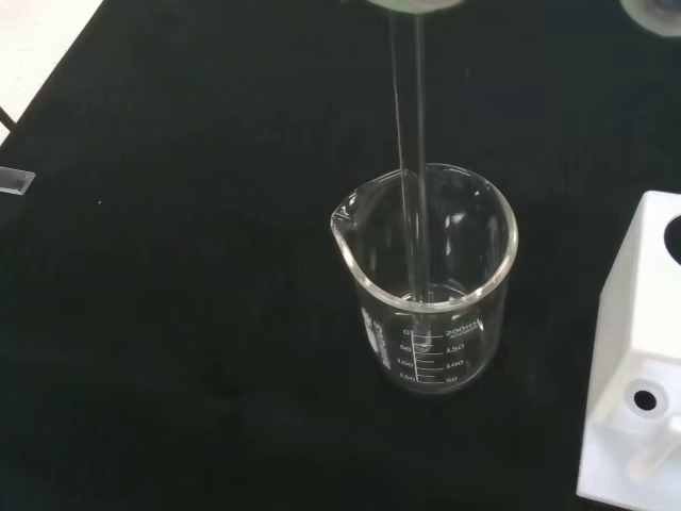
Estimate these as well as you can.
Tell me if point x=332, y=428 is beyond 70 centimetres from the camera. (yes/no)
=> no
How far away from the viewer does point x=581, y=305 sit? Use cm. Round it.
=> 33 centimetres.
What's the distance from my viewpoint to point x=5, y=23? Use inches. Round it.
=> Close to 73 inches.
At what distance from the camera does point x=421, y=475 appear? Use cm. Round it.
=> Around 30 centimetres.
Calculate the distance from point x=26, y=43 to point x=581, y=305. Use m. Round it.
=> Best guess: 1.86 metres.
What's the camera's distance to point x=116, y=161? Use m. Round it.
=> Looks like 0.43 metres.
